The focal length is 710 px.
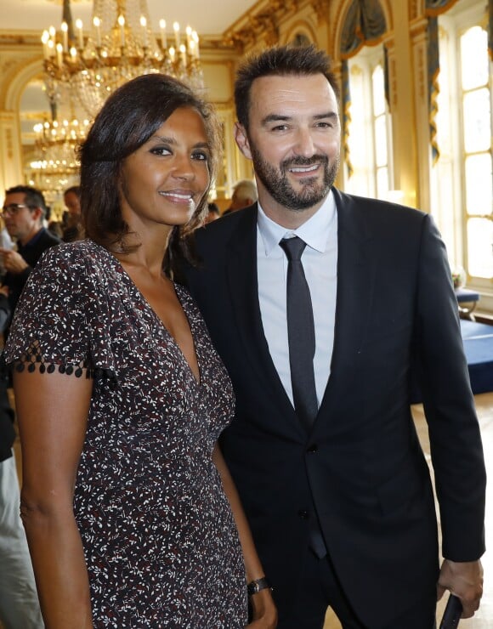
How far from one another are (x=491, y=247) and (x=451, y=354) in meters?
6.95

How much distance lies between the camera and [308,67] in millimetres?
1868

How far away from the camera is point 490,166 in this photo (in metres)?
8.21

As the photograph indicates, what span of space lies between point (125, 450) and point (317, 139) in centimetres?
94

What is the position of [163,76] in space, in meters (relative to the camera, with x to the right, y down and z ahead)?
(-0.19, -0.56, 1.66)

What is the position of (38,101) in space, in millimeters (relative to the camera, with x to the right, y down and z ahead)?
(-5608, -5745, 19031)

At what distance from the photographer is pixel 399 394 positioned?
1.82m

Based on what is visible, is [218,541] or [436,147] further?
[436,147]

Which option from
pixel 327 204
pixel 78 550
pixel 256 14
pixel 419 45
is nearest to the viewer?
pixel 78 550

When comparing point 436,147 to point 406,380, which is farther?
point 436,147

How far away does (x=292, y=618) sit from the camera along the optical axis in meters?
1.89

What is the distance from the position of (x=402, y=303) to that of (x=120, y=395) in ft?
2.54

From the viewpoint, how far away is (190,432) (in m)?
1.44

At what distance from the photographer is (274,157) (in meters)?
1.83

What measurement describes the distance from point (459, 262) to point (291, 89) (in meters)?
7.55

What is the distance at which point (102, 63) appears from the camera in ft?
20.3

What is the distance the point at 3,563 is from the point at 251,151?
1694 mm

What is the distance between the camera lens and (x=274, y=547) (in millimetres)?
1879

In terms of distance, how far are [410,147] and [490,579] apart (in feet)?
22.0

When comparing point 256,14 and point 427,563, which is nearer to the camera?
point 427,563

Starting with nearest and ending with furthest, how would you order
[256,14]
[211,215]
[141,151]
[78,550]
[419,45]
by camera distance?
[78,550]
[141,151]
[211,215]
[419,45]
[256,14]

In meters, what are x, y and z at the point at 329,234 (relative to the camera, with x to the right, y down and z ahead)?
(0.22, -0.22, 1.89)

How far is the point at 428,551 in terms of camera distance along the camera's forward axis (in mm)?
1912
